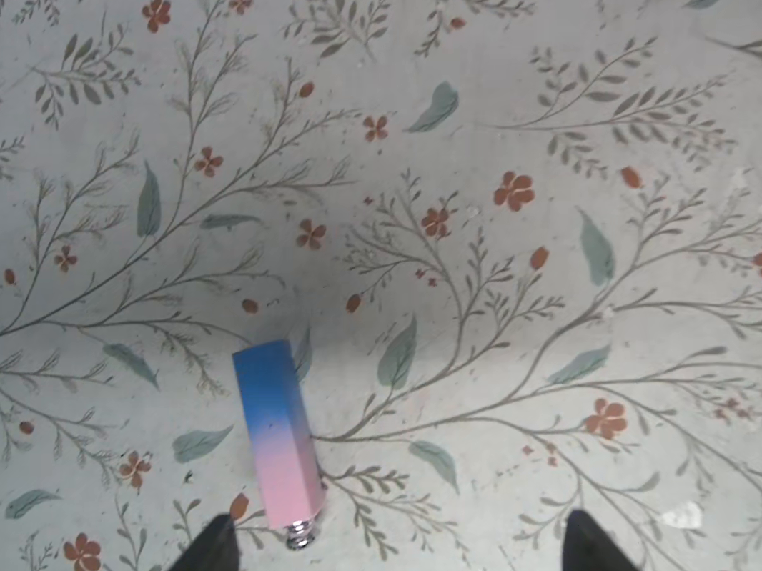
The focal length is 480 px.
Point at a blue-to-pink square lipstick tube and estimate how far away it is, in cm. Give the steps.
Pixel: (269, 388)
Edges: (260, 345), (304, 546)
Span in the image = √((304 − 260)² + (546 − 345)²) = 206 px
Physical span ≈ 8.4 cm
Distance from the camera = focal length × physical span / span in the image = 480 × 8.4 / 206 = 19.6 cm
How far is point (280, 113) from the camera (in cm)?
22.7
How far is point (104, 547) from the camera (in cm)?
22.5
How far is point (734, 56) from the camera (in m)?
0.197
